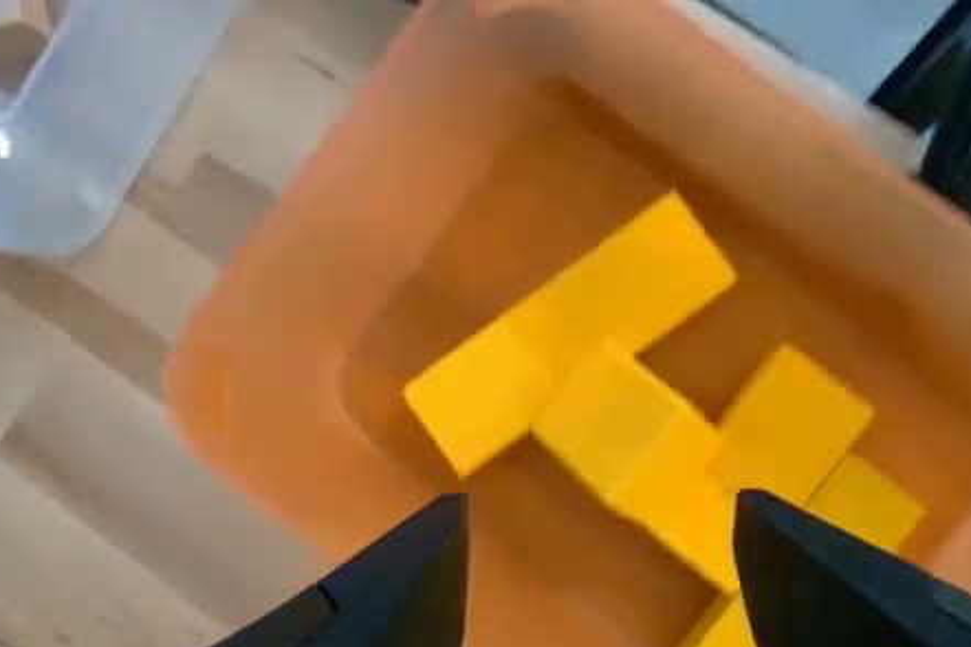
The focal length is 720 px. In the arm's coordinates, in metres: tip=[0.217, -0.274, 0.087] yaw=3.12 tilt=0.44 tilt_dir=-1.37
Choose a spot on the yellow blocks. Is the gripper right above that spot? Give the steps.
Yellow blocks: at (639, 419)
Going straight down, the gripper lands at: (612, 490)
Gap right in the image ≈ 0.007 m
Gap up in the image ≈ 0.018 m
Image right, in the arm's axes = (cos(yaw), sin(yaw)) = (cos(3.12), sin(3.12)) = (-1.000, 0.022)
Image up, in the arm's axes = (-sin(yaw), cos(yaw)) = (-0.022, -1.000)
Move = gap right · image right + gap up · image up = 0.007 · (-1.000, 0.022) + 0.018 · (-0.022, -1.000) = (-0.007, -0.018) m
Goal = tip + move = (0.217, -0.274) + (-0.007, -0.018) = (0.210, -0.292) m
Length of the move = √((-0.007)² + (-0.018)²) = 0.019 m
Lined up (within 0.02 m)? 0.019 < 0.02, so yes
